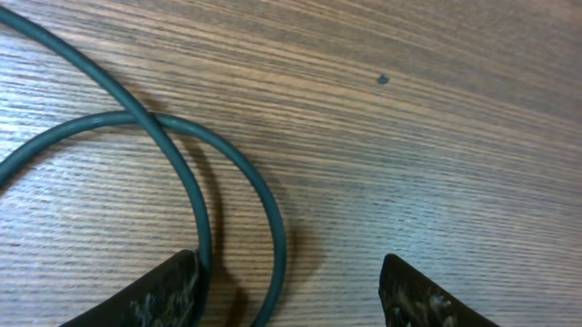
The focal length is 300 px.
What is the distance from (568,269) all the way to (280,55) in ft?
0.61

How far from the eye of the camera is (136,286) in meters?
0.07

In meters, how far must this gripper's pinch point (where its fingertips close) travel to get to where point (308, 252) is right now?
0.02

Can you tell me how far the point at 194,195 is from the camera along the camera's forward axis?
0.326 ft

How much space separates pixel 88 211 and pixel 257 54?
3.12 inches

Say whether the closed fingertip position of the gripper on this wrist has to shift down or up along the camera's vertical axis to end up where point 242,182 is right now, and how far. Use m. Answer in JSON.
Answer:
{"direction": "up", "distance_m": 0.027}

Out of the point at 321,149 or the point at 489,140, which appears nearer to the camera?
the point at 321,149

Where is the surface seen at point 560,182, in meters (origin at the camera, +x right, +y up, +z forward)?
(0.146, -0.010, 0.158)

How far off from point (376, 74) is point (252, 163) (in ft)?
0.22

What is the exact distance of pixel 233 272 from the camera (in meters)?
0.11

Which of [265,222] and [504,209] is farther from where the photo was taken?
[504,209]

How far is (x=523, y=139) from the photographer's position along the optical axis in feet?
0.50

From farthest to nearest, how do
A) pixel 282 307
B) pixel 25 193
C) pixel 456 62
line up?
1. pixel 456 62
2. pixel 282 307
3. pixel 25 193

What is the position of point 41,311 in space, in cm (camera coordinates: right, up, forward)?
(-7.6, -4.4, 8.8)

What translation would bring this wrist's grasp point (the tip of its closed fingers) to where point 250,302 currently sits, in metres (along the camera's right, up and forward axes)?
(-0.014, -0.016, 0.012)

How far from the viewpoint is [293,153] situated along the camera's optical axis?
11.4 centimetres

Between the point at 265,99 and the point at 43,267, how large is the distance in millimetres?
89

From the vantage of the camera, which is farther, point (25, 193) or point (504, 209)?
point (504, 209)

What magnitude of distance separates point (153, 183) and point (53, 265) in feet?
0.12

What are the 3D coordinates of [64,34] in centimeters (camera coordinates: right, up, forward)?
(-7.3, 4.2, 9.4)

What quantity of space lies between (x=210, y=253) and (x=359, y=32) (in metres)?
0.11

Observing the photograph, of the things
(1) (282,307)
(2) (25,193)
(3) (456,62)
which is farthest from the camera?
(3) (456,62)

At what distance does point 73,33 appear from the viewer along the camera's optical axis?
94 millimetres

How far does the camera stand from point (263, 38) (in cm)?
11.3

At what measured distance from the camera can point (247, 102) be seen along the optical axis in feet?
0.36

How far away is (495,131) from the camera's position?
5.75 inches

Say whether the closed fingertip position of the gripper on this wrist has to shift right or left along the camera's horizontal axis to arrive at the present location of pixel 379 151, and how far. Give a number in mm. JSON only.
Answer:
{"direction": "right", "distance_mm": 39}
